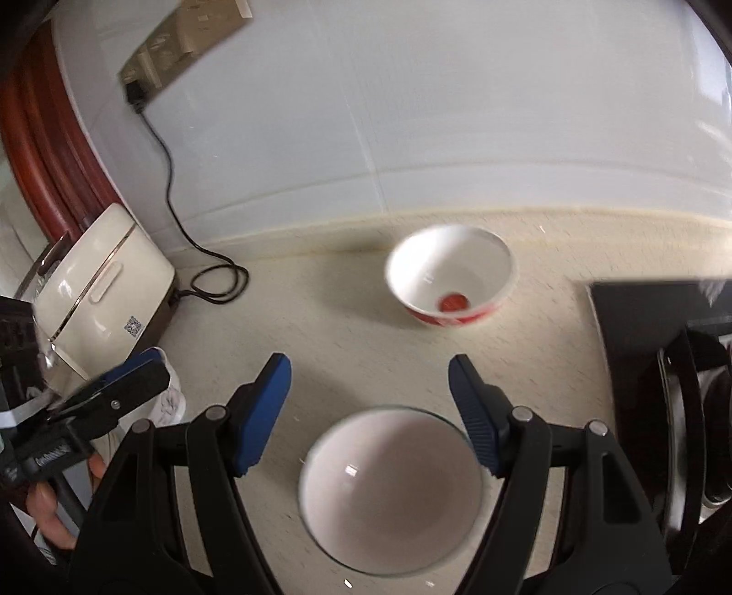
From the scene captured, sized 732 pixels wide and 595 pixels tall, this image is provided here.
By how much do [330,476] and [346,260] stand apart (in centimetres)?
25.7

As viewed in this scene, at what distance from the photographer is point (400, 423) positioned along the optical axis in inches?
6.12

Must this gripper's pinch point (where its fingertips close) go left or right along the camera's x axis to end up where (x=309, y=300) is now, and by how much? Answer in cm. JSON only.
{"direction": "left", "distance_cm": 6.4}

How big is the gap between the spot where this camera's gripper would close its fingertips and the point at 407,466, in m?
0.09

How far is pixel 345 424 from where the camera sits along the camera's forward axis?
0.513ft

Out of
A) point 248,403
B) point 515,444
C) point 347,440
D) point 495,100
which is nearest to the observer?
point 515,444

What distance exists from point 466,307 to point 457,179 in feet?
0.47

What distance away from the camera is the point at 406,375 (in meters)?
0.23

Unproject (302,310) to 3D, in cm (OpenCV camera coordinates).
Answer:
(-7.1, 2.5, 31.8)

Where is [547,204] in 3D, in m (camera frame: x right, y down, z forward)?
(0.215, -0.099, 0.262)

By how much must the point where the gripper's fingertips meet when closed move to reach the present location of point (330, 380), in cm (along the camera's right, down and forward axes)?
(-3.1, 4.8, 11.6)

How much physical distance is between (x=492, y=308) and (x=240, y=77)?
1.181 feet

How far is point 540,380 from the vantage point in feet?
0.59

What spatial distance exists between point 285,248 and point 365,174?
0.17m

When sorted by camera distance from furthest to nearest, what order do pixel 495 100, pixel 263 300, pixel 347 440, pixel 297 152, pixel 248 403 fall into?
1. pixel 263 300
2. pixel 297 152
3. pixel 495 100
4. pixel 347 440
5. pixel 248 403

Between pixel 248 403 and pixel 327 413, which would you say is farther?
pixel 327 413

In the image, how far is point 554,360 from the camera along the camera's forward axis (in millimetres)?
186

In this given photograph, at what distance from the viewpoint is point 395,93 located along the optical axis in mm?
227

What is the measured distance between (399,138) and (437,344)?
0.21m

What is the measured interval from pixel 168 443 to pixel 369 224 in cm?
32.5

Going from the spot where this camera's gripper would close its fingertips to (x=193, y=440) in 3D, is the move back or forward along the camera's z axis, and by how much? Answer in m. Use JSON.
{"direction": "back", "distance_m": 0.066}

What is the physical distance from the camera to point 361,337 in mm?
267

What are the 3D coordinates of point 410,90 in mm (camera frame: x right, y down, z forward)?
(46, -196, 221)

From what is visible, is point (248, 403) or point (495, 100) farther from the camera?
point (495, 100)

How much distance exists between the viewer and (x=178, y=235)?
0.47 metres

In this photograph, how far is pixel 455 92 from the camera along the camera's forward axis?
210 millimetres

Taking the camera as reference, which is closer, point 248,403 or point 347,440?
point 248,403
